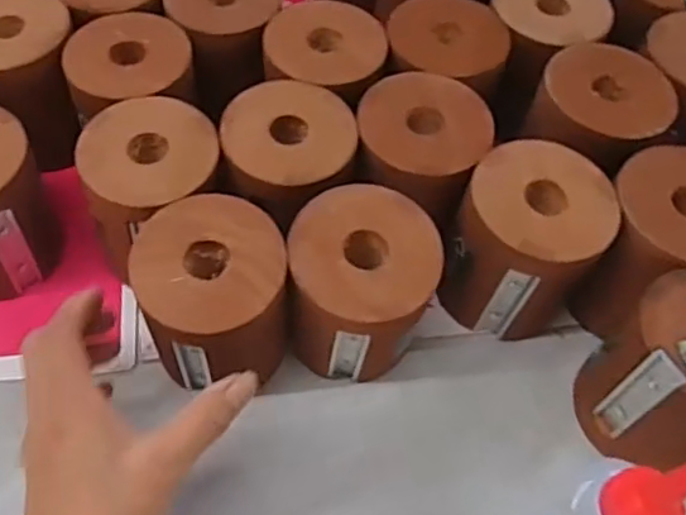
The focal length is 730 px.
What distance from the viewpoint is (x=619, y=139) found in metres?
0.442

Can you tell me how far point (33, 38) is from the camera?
17.59 inches

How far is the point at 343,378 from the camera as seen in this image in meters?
0.448

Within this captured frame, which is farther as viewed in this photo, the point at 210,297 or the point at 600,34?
the point at 600,34

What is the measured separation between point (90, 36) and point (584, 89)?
0.310 m

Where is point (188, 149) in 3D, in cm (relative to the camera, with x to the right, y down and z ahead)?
(-8.8, -6.1, 40.7)

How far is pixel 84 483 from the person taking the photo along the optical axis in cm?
31.0

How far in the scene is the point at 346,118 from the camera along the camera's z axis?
42.7 centimetres

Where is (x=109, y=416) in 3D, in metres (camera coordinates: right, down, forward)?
(-0.105, 0.071, 0.327)

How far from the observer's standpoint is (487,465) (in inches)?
17.03

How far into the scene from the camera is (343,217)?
381mm

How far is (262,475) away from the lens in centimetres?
40.9

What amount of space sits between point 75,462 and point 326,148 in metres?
0.209

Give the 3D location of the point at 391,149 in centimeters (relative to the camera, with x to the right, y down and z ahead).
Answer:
(2.7, -6.2, 41.8)

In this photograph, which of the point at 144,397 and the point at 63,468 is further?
the point at 144,397

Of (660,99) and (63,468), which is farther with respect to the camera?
(660,99)

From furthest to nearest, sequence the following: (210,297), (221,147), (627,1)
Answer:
1. (627,1)
2. (221,147)
3. (210,297)

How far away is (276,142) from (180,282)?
10.3cm

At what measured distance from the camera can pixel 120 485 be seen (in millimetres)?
315

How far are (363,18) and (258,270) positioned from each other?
0.200 meters

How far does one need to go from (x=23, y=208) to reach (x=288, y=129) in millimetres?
162

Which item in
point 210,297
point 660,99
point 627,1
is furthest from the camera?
point 627,1

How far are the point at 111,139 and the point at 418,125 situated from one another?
17.7 cm
